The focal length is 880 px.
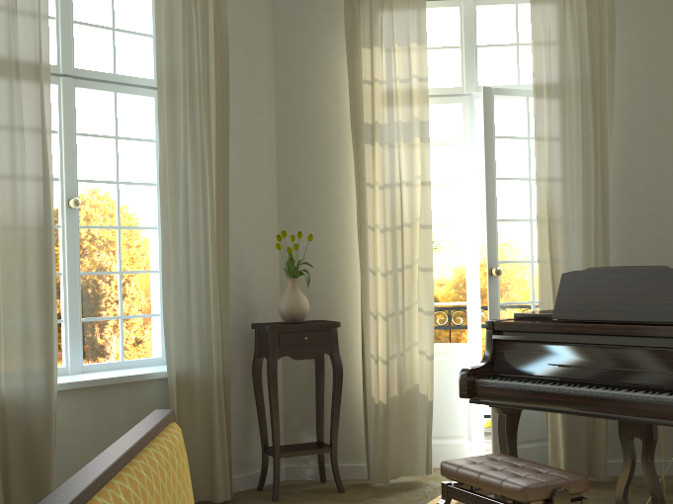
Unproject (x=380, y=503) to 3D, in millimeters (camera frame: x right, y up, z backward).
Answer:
(276, -1564, -5441)

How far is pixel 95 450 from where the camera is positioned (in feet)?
16.6

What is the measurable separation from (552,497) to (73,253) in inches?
125

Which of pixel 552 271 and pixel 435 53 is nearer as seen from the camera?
pixel 552 271

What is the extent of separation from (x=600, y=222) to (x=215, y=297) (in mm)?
2579

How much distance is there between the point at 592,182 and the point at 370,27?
1.81m

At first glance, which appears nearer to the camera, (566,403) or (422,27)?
(566,403)

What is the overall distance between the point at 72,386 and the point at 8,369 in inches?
18.3

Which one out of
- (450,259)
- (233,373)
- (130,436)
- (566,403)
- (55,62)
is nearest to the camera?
(130,436)

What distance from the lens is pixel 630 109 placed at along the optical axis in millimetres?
6134

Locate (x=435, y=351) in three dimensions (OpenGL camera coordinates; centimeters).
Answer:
(71, -72, -640)

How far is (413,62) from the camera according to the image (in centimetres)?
602

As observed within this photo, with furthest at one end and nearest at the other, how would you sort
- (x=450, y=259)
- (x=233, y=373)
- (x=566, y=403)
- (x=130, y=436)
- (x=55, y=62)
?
(x=450, y=259) → (x=233, y=373) → (x=55, y=62) → (x=566, y=403) → (x=130, y=436)

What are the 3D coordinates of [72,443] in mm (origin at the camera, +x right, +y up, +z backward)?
(-1522, -1104, -4956)

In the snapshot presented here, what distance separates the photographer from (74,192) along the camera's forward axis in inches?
210

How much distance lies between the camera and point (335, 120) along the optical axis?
6.13 meters

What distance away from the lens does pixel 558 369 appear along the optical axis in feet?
15.1

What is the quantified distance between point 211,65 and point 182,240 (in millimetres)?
1135

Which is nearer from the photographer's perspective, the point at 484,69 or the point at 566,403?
the point at 566,403

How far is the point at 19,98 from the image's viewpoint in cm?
459

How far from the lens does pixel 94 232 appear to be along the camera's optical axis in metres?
5.46

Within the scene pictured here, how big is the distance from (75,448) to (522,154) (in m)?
3.59

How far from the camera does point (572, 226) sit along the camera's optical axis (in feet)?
19.5
